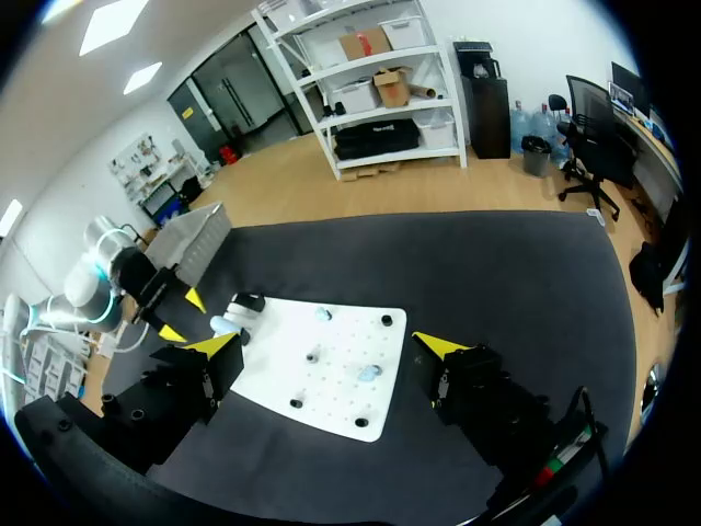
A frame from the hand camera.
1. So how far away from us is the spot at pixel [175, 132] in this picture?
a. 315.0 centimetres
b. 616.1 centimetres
a.
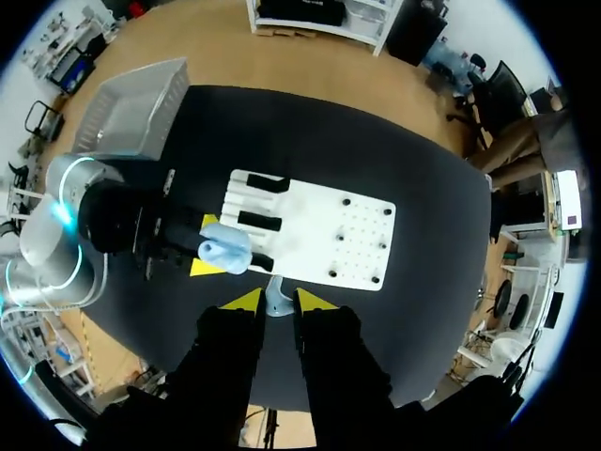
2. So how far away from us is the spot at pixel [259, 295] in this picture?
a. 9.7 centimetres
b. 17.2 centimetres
a.
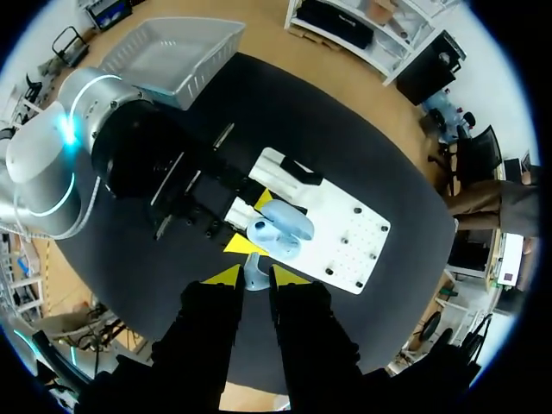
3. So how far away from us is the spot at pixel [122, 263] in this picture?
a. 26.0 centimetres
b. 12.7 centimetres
a.
